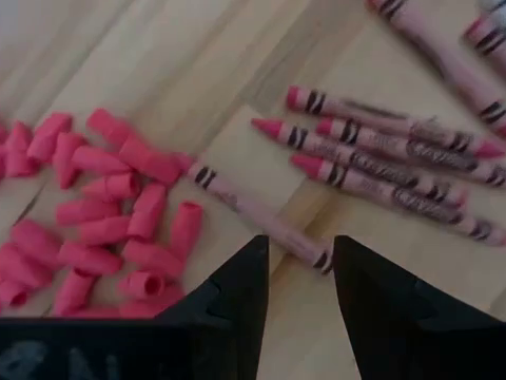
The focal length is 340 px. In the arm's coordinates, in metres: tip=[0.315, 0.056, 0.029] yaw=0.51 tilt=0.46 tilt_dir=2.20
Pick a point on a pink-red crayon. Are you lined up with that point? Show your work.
Pink-red crayon: at (324, 170)
Where the gripper would land: (302, 247)
Offset right in the picture ~ 0.010 m
Offset up in the picture ~ 0.031 m
Picture right, in the arm's axes = (cos(yaw), sin(yaw)) = (cos(0.51), sin(0.51)) = (0.873, 0.488)
Picture up, in the arm's axes = (-sin(yaw), cos(yaw)) = (-0.488, 0.873)
Move = offset right * picture right + offset up * picture up = 0.010 * (0.873, 0.488) + 0.031 * (-0.488, 0.873) = (-0.006, 0.032) m
Target = tip + move = (0.315, 0.056) + (-0.006, 0.032) = (0.309, 0.088) m
Length of the move = sqrt((-0.006)**2 + 0.032**2) = 0.033 m
Lined up (within 0.02 m)? 0.033 >= 0.02, so no
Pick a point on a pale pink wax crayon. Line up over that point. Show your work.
Pale pink wax crayon: at (246, 206)
Where the gripper would land: (302, 247)
Offset right in the picture ~ -0.023 m
Offset up in the picture ~ 0.016 m
Picture right, in the arm's axes = (cos(yaw), sin(yaw)) = (cos(0.51), sin(0.51)) = (0.873, 0.488)
Picture up, in the arm's axes = (-sin(yaw), cos(yaw)) = (-0.488, 0.873)
Move = offset right * picture right + offset up * picture up = -0.023 * (0.873, 0.488) + 0.016 * (-0.488, 0.873) = (-0.028, 0.003) m
Target = tip + move = (0.315, 0.056) + (-0.028, 0.003) = (0.287, 0.059) m
Length of the move = sqrt((-0.028)**2 + 0.003**2) = 0.028 m
Lined up to begin with (within 0.02 m)? 0.028 >= 0.02, so no
